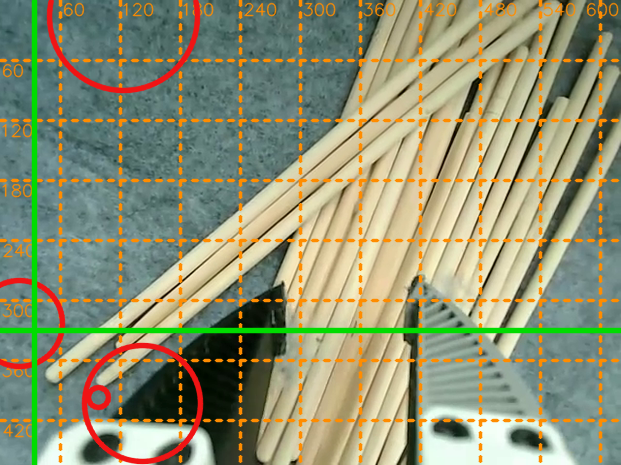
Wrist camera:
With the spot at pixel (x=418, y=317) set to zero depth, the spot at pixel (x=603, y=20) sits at 4.3 cm.
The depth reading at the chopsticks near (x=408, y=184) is 14.4 cm.
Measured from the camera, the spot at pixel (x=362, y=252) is 14.2 cm away.
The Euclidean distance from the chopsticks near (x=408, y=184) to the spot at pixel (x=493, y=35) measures 5.4 cm.
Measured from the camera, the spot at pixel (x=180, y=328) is 14.6 cm away.
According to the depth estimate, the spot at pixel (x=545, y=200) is 15.5 cm from the camera.
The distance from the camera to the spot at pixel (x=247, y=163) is 14.7 cm.
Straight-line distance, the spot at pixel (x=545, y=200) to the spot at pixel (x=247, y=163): 10.4 cm.
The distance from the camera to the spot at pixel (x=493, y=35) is 14.0 cm.
